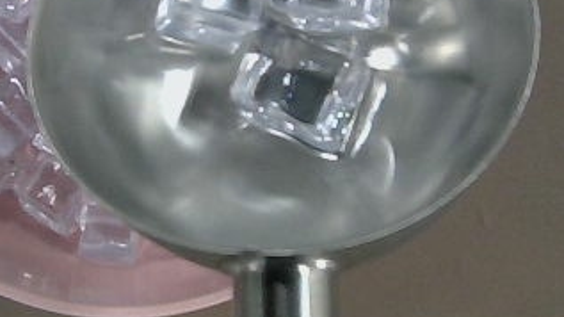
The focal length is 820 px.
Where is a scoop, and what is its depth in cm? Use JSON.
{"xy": [136, 113], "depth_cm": 14.7}
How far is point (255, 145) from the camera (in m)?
0.142
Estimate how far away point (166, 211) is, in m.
0.135
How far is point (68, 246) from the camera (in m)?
0.294
